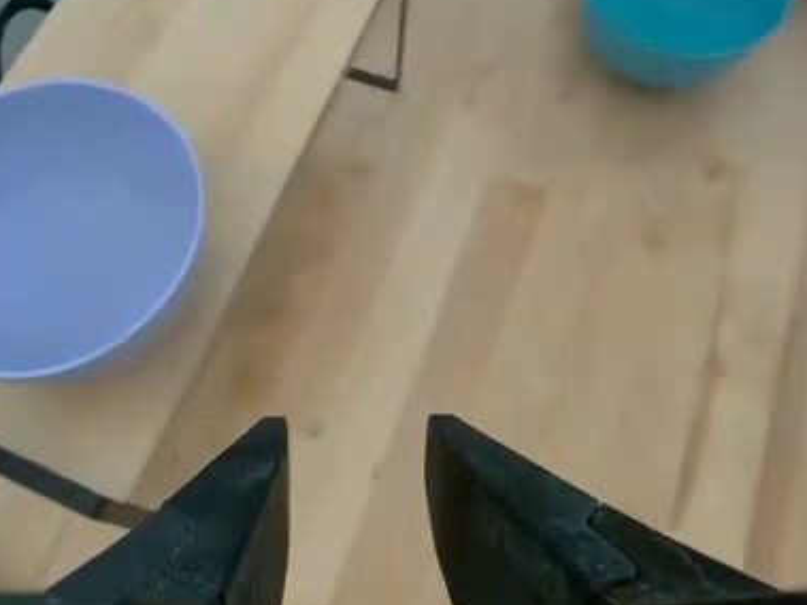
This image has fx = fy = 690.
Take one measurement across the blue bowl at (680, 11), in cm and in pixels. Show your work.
Real size: about 14.6 cm
Endpoints: (586, 11), (788, 11)
Apparent size = 788 - 586 = 202 px
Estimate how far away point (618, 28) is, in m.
0.510
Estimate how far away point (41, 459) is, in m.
0.337
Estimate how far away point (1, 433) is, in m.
0.345
